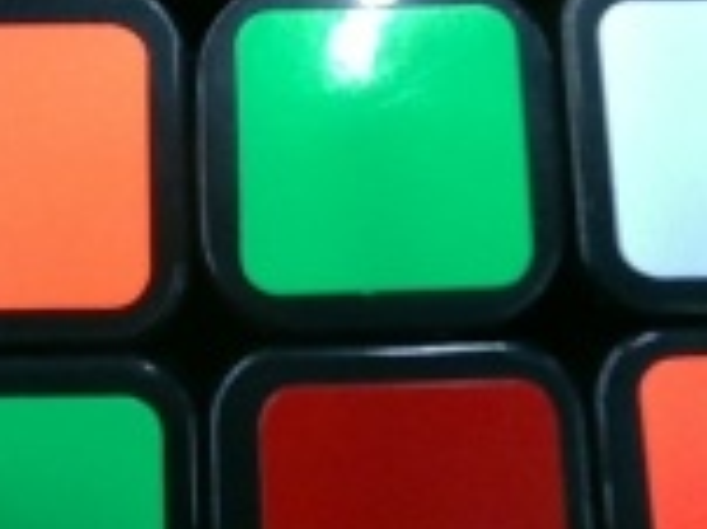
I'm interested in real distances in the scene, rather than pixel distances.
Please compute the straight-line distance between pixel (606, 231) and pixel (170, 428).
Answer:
Approximately 35 millimetres.
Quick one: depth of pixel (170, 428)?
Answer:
Approximately 73 millimetres.
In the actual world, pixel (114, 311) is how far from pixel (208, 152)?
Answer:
Approximately 13 millimetres.
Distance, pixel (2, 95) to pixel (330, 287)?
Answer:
Approximately 28 millimetres.
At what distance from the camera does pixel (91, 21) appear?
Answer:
Approximately 73 millimetres.
